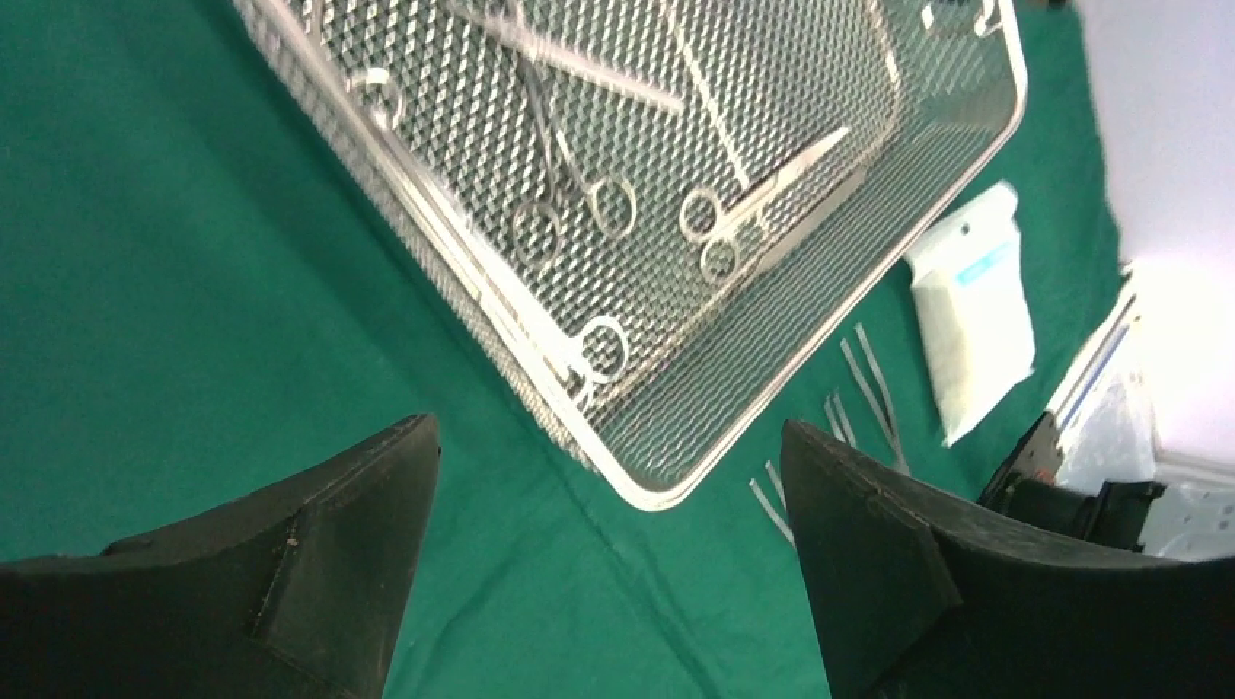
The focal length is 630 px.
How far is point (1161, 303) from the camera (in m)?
0.66
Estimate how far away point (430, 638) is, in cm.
27.8
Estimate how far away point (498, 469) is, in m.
0.29
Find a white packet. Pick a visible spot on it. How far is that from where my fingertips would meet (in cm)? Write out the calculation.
Where the fingertips would meet: pixel (606, 429), depth ~ 14.9 cm
White packet: pixel (963, 258), depth ~ 41.9 cm
Forward = object depth - fingertip depth = 41.9 - 14.9 = 27.0 cm
Right of the fingertips ~ 23.5 cm
Down from the fingertips ~ -8.1 cm
Straight-line distance = sqrt(forward**2 + right**2 + down**2) = sqrt(27.0**2 + 23.5**2 + (-8.1)**2) = 36.7 cm
